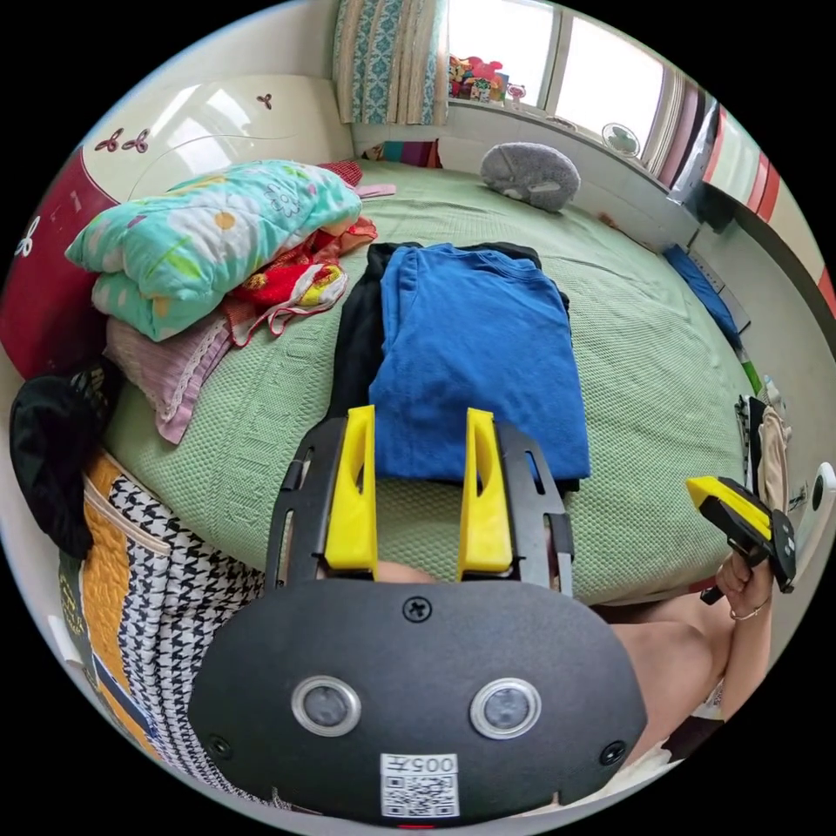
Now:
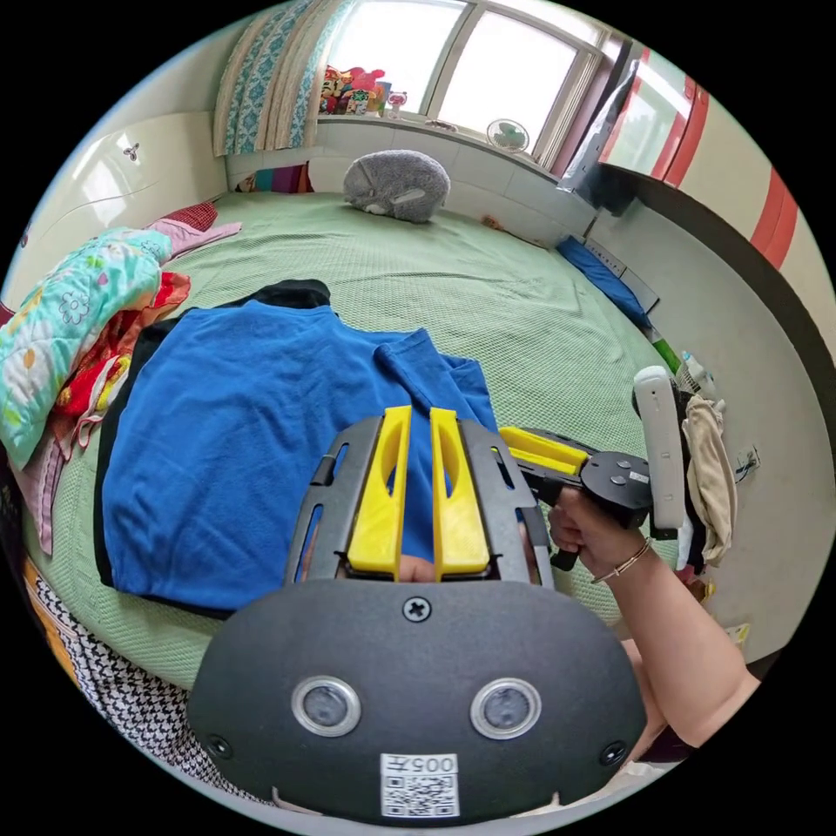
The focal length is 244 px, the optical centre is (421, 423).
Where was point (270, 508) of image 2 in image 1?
[554, 395]
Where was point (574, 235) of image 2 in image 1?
[679, 244]
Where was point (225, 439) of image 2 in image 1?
[520, 340]
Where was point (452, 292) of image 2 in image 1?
[604, 282]
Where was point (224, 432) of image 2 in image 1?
[518, 334]
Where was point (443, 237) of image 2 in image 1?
[576, 229]
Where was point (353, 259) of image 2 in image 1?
[523, 237]
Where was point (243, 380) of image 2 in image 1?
[519, 304]
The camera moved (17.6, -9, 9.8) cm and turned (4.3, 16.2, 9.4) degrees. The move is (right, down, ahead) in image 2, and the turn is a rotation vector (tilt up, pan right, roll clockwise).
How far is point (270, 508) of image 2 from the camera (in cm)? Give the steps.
Same point in image 1: (554, 395)
Lens distortion: too large to triangulate
Depth by eye ≈ 15.8 cm
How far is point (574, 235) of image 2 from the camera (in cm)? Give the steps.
Same point in image 1: (679, 244)
Lens distortion: too large to triangulate
Depth by eye ≈ 106.0 cm
